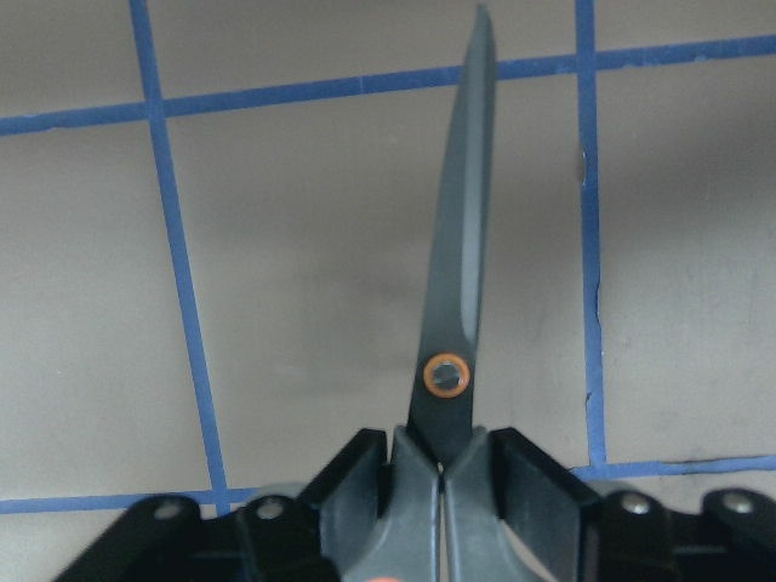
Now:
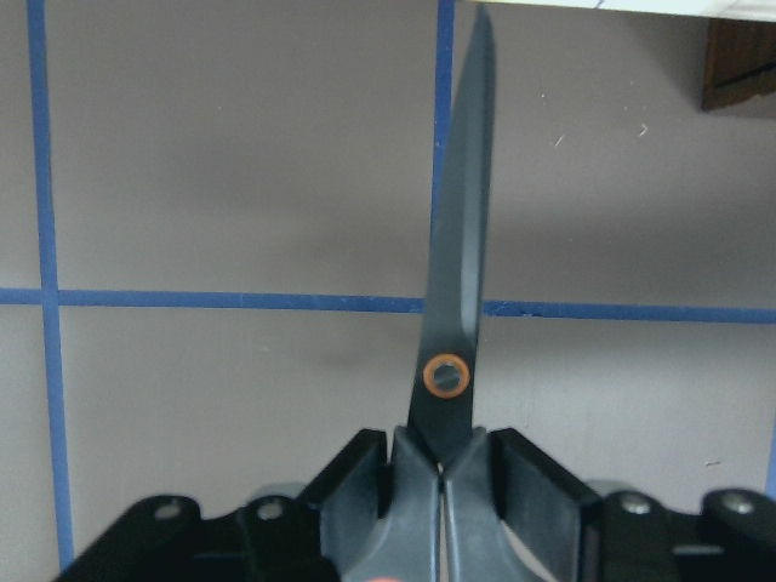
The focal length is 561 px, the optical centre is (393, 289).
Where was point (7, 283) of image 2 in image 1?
[108, 101]
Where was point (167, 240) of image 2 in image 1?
[273, 26]
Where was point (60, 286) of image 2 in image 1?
[163, 97]
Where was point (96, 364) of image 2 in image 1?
[212, 181]
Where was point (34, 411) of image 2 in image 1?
[153, 243]
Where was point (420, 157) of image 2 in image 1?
out of view
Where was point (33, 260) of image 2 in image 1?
[132, 71]
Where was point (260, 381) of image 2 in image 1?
[392, 179]
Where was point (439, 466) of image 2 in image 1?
moved
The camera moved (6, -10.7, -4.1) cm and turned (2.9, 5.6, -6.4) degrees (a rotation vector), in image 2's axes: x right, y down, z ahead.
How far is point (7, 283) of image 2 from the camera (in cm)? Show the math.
Match in image 1: (108, 101)
Lens distortion: small
Without the rotation = (108, 101) rotated by (-2.9, -5.6, 6.4) degrees = (64, 88)
Disparity in y = 88 - 283 = -195 px
Pixels from centre = 88 - 289 = -201 px
Depth = (focal length * move down - pixels from centre * move ahead) / disparity = (561 * (-10.7) - (-201) * (-4.1)) / (-195) = (-6002.7 - 824.1) / (-195) = -6826.8 / (-195) = 35.0 cm
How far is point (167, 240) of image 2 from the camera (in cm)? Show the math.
Match in image 1: (273, 26)
Lens distortion: small
Without the rotation = (273, 26) rotated by (-2.9, -5.6, 6.4) degrees = (247, 40)
Disparity in y = 40 - 240 = -200 px
Pixels from centre = 40 - 289 = -249 px
Depth = (focal length * move down - pixels from centre * move ahead) / disparity = (561 * (-10.7) - (-249) * (-4.1)) / (-200) = (-6002.7 - 1020.9) / (-200) = -7023.6 / (-200) = 35.1 cm
